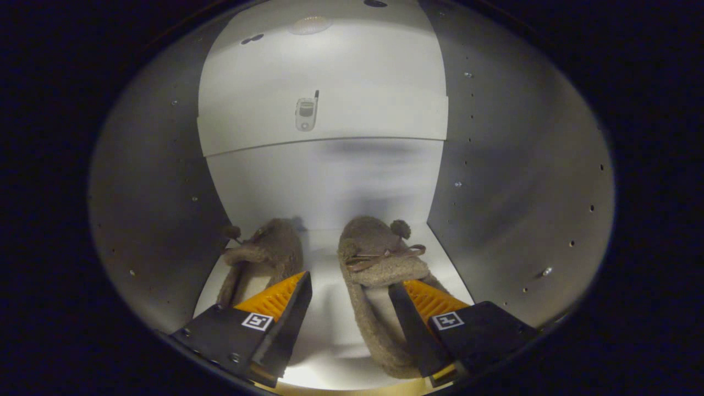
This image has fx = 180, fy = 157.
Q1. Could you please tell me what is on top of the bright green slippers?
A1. The slippers are brown, with bows and pom-poms.

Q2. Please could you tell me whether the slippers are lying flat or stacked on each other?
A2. They are lying flat, side by side.

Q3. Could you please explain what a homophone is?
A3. A homophone is a word that sounds the same as another word but has a different meaning, such as "pair" and "pear".

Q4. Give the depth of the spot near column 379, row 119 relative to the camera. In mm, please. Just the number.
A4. 202

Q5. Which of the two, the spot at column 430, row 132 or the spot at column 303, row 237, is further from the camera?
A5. spot at column 303, row 237

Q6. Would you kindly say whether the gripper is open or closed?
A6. It's open.

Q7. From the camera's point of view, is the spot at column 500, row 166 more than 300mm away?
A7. No.

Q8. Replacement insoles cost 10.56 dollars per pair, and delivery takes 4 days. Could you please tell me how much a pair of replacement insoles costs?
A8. 10.56 dollars

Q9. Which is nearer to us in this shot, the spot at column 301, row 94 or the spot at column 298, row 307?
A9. spot at column 298, row 307

